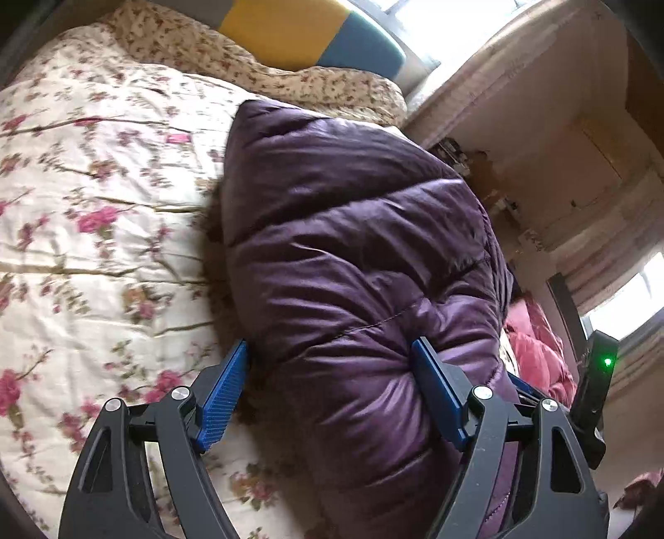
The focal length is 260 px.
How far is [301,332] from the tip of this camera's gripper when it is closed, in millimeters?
35

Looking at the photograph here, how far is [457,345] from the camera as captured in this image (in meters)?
0.12

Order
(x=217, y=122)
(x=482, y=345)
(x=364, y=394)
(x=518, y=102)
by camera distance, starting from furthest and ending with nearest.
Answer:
(x=518, y=102)
(x=217, y=122)
(x=482, y=345)
(x=364, y=394)

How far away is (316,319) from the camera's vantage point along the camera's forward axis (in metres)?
0.10

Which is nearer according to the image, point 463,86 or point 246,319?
point 246,319

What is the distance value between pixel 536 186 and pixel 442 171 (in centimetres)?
275.8

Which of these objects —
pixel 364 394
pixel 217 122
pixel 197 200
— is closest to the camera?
pixel 364 394

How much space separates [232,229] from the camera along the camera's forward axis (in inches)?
4.94

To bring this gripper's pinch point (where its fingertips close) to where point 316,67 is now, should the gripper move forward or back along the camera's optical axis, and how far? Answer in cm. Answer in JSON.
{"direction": "forward", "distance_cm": 52.9}

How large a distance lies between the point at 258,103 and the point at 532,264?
8.996 ft

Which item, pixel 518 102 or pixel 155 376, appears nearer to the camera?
pixel 155 376

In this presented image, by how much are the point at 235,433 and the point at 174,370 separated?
0.144 feet

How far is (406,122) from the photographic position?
116.3 centimetres

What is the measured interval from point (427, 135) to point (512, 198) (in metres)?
1.61

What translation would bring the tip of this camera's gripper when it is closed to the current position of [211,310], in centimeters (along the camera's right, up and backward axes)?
(-6.8, 1.6, -0.3)

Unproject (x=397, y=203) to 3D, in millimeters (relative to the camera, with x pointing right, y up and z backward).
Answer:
(35, 39, -128)

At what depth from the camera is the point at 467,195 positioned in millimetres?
149

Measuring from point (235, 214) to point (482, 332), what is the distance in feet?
0.47

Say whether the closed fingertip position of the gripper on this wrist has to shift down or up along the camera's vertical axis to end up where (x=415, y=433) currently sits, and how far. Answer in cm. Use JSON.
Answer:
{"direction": "down", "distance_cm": 2.6}

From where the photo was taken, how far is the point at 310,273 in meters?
0.11

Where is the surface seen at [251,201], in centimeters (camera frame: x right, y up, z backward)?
(-4.0, 3.8, -12.0)

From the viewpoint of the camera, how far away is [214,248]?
0.15 m

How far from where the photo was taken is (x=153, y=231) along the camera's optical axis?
0.13 m

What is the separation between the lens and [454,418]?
6.8 cm

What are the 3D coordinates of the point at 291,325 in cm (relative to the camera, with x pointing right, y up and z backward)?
(-1.6, -1.9, -10.2)

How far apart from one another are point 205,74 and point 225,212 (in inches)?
29.29
